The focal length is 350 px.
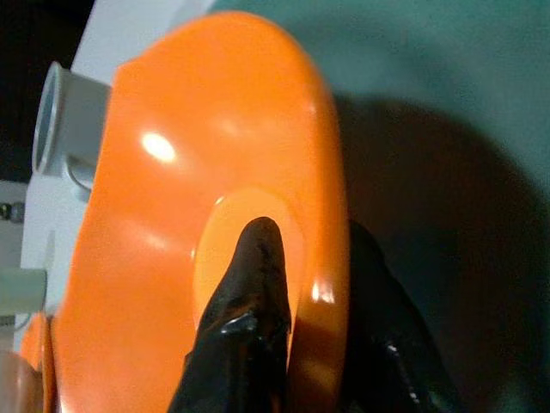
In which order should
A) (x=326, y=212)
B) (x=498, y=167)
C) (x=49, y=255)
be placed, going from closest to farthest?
(x=326, y=212), (x=498, y=167), (x=49, y=255)

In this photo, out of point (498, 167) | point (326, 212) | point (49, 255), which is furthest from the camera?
point (49, 255)

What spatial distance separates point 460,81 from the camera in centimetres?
9.6

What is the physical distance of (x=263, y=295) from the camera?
0.206ft

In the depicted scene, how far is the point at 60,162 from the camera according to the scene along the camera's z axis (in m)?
0.27

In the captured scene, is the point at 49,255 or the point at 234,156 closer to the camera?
the point at 234,156

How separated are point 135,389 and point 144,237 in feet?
0.25

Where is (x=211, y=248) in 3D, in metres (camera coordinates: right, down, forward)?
(-0.032, 0.022, 0.176)

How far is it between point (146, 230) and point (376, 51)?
14.4 cm

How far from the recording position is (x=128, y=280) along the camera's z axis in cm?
19.4

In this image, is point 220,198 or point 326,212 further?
point 220,198

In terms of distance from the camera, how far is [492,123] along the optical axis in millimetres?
88

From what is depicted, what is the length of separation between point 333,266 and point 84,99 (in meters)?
0.27

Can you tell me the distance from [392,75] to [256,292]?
0.287ft

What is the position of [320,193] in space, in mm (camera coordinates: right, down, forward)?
(8, -2, 63)

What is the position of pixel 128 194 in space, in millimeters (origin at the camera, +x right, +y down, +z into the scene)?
(-80, -6, 192)

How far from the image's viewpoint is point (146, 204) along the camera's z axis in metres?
0.19

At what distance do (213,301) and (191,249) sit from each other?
12.5 centimetres

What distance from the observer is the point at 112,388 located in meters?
0.17

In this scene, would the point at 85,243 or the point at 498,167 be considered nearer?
the point at 498,167

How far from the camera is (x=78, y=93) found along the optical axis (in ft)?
0.85

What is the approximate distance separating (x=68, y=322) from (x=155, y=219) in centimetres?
7.1

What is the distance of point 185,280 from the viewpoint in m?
0.19
